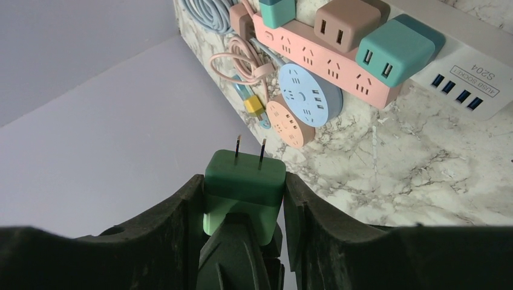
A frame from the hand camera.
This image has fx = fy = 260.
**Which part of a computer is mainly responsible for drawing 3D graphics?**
The graphics processor (GPU).

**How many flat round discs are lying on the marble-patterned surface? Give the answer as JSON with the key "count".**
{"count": 2}

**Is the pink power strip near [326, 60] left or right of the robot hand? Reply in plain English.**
Relative to my fingers, the pink power strip near [326, 60] is on my right.

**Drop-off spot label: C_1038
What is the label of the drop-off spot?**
C_1038

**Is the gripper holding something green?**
Yes, it is.

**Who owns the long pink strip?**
Can't tell from the photo.

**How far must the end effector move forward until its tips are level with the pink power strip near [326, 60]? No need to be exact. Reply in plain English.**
The forward distance from the fingertips along the gripper's axis to the pink power strip near [326, 60] is 8 in.

